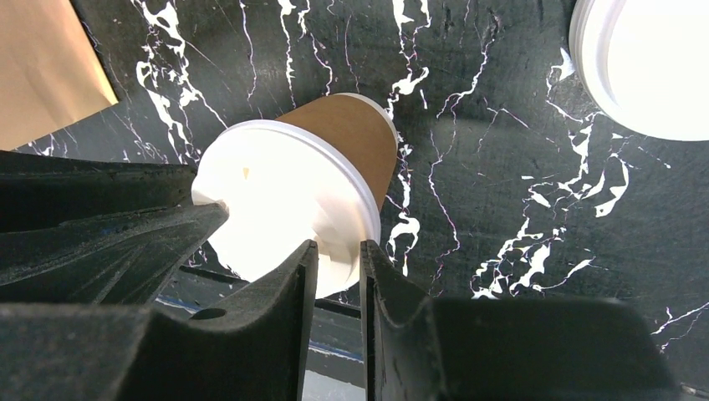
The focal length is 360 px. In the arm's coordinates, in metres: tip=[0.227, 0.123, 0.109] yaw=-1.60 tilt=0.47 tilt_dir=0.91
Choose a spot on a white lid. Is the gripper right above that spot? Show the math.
White lid: pixel (639, 39)
Where the gripper would land: (336, 247)
Offset right in the picture ≈ 0.091 m
Offset up in the picture ≈ 0.076 m
Picture right, in the arm's axes = (cos(yaw), sin(yaw)) = (cos(-1.60), sin(-1.60)) = (-0.029, -1.000)
Picture up, in the arm's axes = (-sin(yaw), cos(yaw)) = (1.000, -0.029)
Move = offset right × picture right + offset up × picture up = 0.091 × (-0.029, -1.000) + 0.076 × (1.000, -0.029) = (0.073, -0.093) m
Goal = tip + move = (0.227, 0.123) + (0.073, -0.093) = (0.300, 0.030) m
Length of the move = √(0.073² + (-0.093)²) = 0.118 m
Lined up (within 0.02 m)? 0.118 ≥ 0.02, so no
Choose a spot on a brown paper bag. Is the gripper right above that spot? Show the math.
Brown paper bag: pixel (55, 87)
Where the gripper would land: (336, 247)
Offset right in the picture ≈ -0.238 m
Offset up in the picture ≈ 0.024 m
Picture right, in the arm's axes = (cos(yaw), sin(yaw)) = (cos(-1.60), sin(-1.60)) = (-0.029, -1.000)
Picture up, in the arm's axes = (-sin(yaw), cos(yaw)) = (1.000, -0.029)
Move = offset right × picture right + offset up × picture up = -0.238 × (-0.029, -1.000) + 0.024 × (1.000, -0.029) = (0.031, 0.237) m
Goal = tip + move = (0.227, 0.123) + (0.031, 0.237) = (0.258, 0.360) m
Length of the move = √(0.031² + 0.237²) = 0.239 m
Lined up (within 0.02 m)? 0.239 ≥ 0.02, so no
